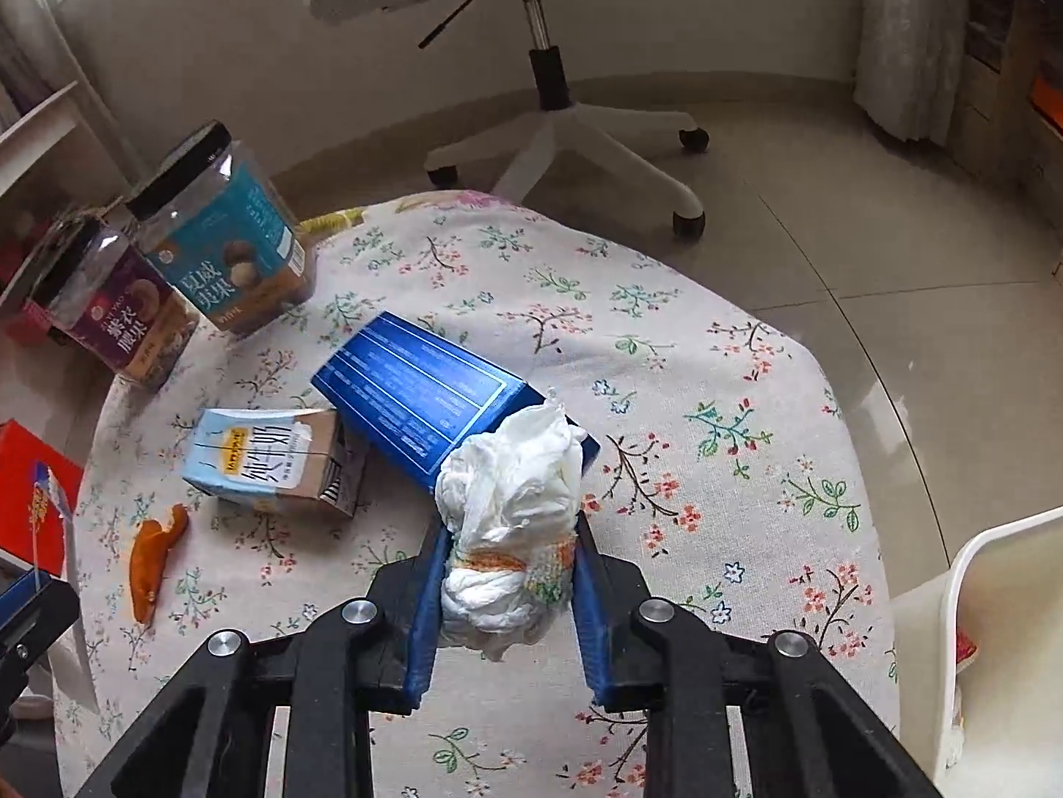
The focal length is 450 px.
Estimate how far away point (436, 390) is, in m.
0.186
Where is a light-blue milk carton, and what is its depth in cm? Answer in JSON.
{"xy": [276, 462], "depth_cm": 21.0}
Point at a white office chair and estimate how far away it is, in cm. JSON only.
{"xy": [554, 84], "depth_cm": 59.6}
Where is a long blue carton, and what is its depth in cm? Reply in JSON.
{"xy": [415, 394], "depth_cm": 18.9}
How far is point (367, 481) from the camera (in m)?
0.231
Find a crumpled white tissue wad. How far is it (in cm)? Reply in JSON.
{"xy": [510, 509], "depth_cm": 9.5}
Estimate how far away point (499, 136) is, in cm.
71.4
